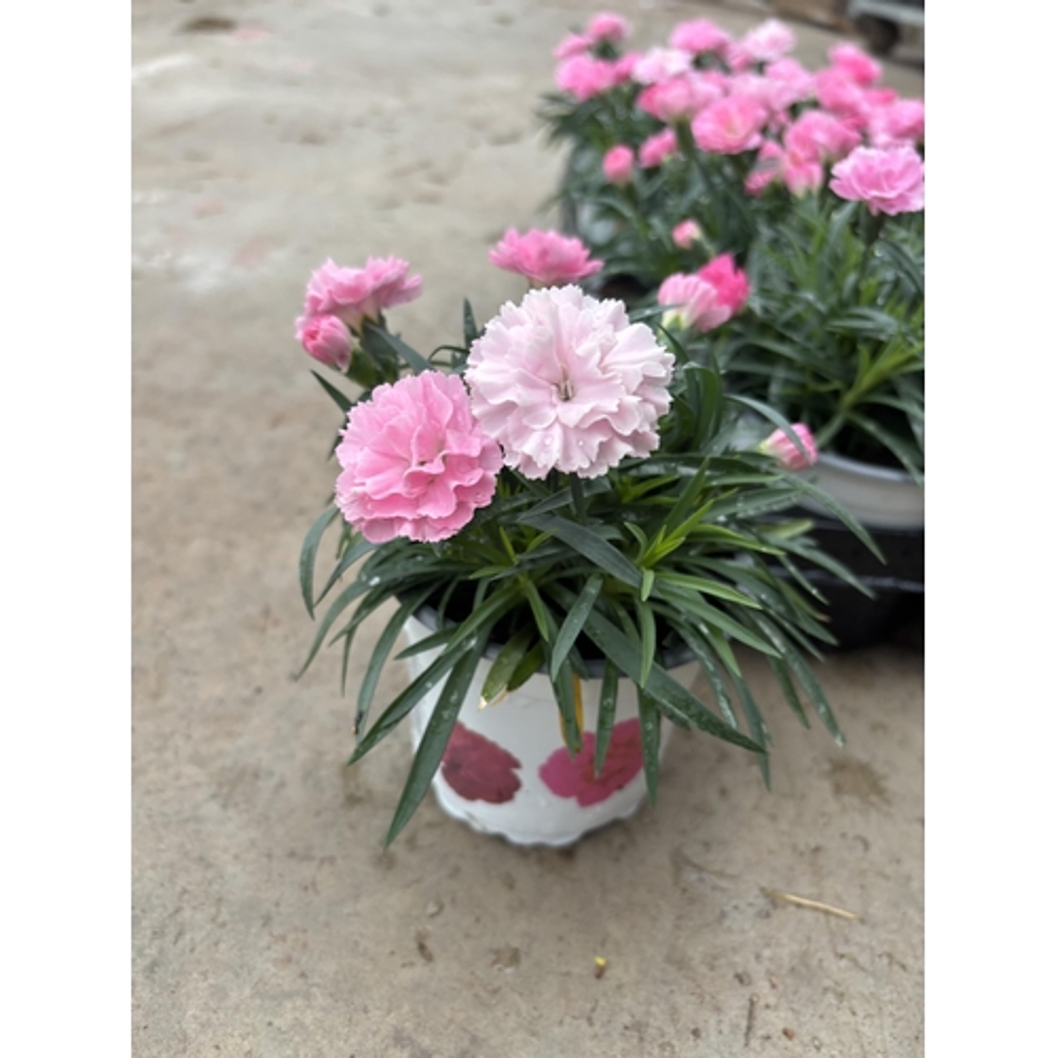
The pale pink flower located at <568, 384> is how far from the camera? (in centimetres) 46.1 cm
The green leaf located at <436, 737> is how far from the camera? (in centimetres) 54.8 cm
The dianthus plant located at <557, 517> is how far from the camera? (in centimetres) 51.9 cm
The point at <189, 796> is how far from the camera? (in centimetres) 66.3 cm
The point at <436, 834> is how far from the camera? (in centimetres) 65.1 cm
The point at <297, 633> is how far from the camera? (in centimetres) 75.5 cm
